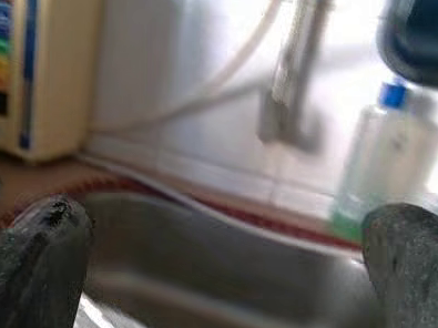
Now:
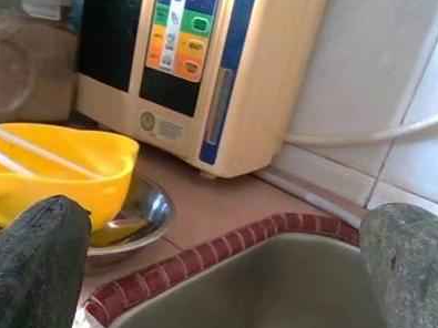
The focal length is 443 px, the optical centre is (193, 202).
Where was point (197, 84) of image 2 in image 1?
[7, 93]
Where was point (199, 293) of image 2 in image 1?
hidden
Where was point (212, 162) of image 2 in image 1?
[28, 149]
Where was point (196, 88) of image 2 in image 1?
[6, 95]
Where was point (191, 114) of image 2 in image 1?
[5, 116]
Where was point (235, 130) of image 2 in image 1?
[42, 123]
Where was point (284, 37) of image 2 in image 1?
[66, 53]
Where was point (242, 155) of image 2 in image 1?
[51, 142]
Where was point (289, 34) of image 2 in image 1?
[71, 51]
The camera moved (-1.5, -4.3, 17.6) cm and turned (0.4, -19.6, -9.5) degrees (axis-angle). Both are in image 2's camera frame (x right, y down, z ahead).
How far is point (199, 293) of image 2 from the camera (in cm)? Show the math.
Match in image 1: hidden, so can't triangulate
Depth: about 33.7 cm
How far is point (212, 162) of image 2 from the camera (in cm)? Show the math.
Match in image 1: (28, 149)
Lens distortion: small
Without the rotation = (28, 149) rotated by (-0.4, 19.6, 9.5) degrees = (196, 142)
Shift in y = 142 - 162 = -20 px
Pixels from centre = 142 - 202 = -60 px
Depth = (focal length * move down - pixels from centre * move ahead) / shift = (443 * (-4.3) - (-60) * 17.6) / (-20) = (-1904.9 - (-1056)) / (-20) = -848.9 / (-20) = 42.4 cm
